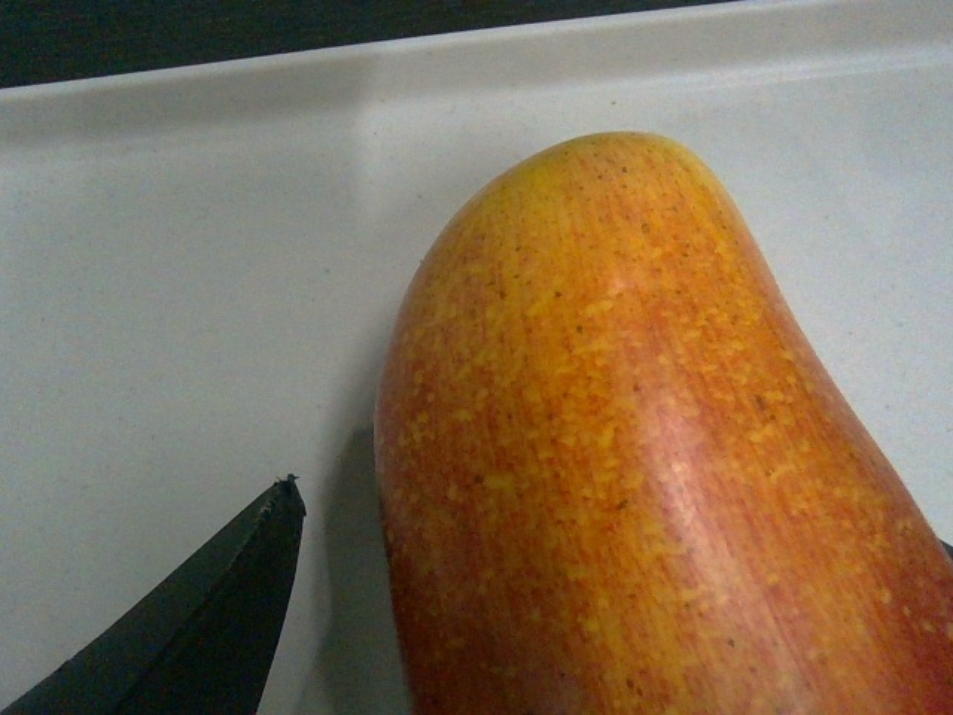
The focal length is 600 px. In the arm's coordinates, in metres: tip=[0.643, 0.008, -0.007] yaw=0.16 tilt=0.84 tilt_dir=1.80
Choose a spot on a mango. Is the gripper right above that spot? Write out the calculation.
Mango: at (626, 449)
Spot straight below the gripper: (543, 504)
Offset right in the image ≈ 0.008 m
Offset up in the image ≈ 0.002 m
Image right, in the arm's axes = (cos(yaw), sin(yaw)) = (cos(0.16), sin(0.16)) = (0.987, 0.159)
Image up, in the arm's axes = (-sin(yaw), cos(yaw)) = (-0.159, 0.987)
Move = offset right × image right + offset up × image up = 0.008 × (0.987, 0.159) + 0.002 × (-0.159, 0.987) = (0.008, 0.003) m
New position = tip + move = (0.643, 0.008) + (0.008, 0.003) = (0.651, 0.011) m
Length of the move = √(0.008² + 0.003²) = 0.009 m
Lined up (within 0.02 m)? 0.009 < 0.02, so yes
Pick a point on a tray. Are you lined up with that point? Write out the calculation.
Tray: at (180, 298)
Spot straight below the gripper: (543, 504)
Offset right in the image ≈ -0.072 m
Offset up in the image ≈ 0.044 m
Image right, in the arm's axes = (cos(yaw), sin(yaw)) = (cos(0.16), sin(0.16)) = (0.987, 0.159)
Image up, in the arm's axes = (-sin(yaw), cos(yaw)) = (-0.159, 0.987)
Move = offset right × image right + offset up × image up = -0.072 × (0.987, 0.159) + 0.044 × (-0.159, 0.987) = (-0.078, 0.032) m
New position = tip + move = (0.643, 0.008) + (-0.078, 0.032) = (0.565, 0.040) m
Length of the move = √((-0.078)² + 0.032²) = 0.084 m
Lined up (within 0.02 m)? 0.084 ≥ 0.02, so no
